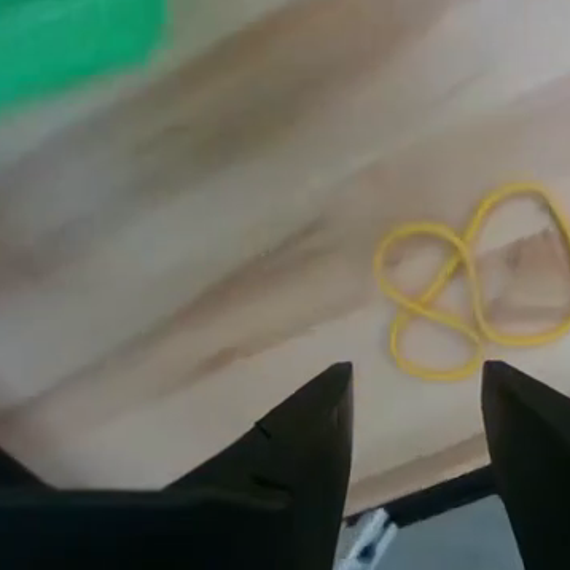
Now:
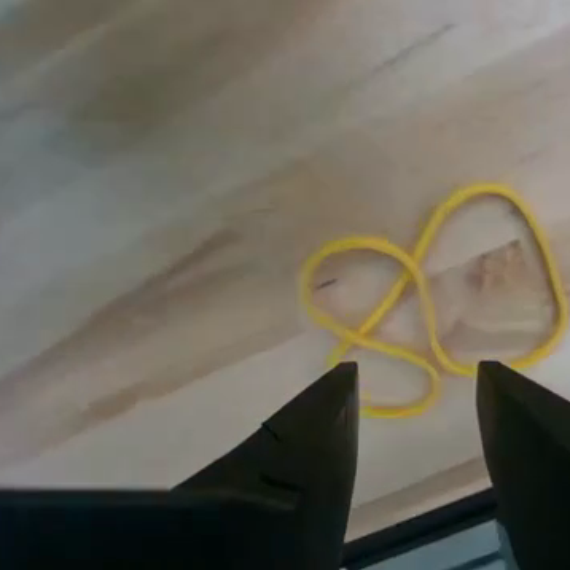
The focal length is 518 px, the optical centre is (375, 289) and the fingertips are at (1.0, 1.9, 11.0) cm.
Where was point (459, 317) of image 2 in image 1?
[499, 293]
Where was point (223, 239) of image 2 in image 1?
[314, 226]
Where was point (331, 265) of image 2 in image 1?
[399, 246]
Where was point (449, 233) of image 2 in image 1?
[492, 222]
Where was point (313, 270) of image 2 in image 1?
[386, 250]
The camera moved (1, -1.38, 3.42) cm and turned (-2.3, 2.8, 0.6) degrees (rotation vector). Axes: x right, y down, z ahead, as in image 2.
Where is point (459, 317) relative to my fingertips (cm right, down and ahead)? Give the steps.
In image 1: (499, 293)
Lens distortion: small
Corrected for the turn = (499, 293) rotated by (2.3, -2.8, -0.6) degrees = (473, 271)
Shift in y = 271 - 317 = -46 px
Pixels from centre = 271 - 289 = -18 px
Depth = (focal length · move down - pixels from centre · move ahead) / shift = (518 · (-1.38) - (-18) · 3.42) / (-46) = (-714.84 - (-61.56)) / (-46) = -653.28 / (-46) = 14.2 cm
Right of the camera = (x - centre x) · depth / focal length = (459 - 375) · 14.2 / 518 = 2.3 cm
Down from the camera = (y - centre y) · depth / focal length = (317 - 289) · 14.2 / 518 = 0.8 cm
Offset = (right, down, depth) - fingertips = (2.3, 0.8, 14.2) - (1.0, 1.9, 11.0) = (1.3, -1.1, 3.2) cm
Between the fingers? no
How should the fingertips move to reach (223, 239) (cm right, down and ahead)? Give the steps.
In image 1: (314, 226)
Lens distortion: small
Corrected for the turn = (314, 226) rotated by (2.3, -2.8, -0.6) degrees = (287, 205)
Shift in x = 287 - 223 = 64 px
Pixels from centre = 287 - 375 = -88 px
Depth = (focal length · move right - pixels from centre · move ahead) / shift = (518 · 1 - (-88) · 3.42) / 64 = (518 - (-300.96)) / 64 = 818.96 / 64 = 12.8 cm
Right of the camera = (x - centre x) · depth / focal length = (223 - 375) · 12.8 / 518 = -3.8 cm
Down from the camera = (y - centre y) · depth / focal length = (239 - 289) · 12.8 / 518 = -1.2 cm
Offset = (right, down, depth) - fingertips = (-3.8, -1.2, 12.8) - (1.0, 1.9, 11.0) = (-4.8, -3.1, 1.8) cm
Between the fingers? no
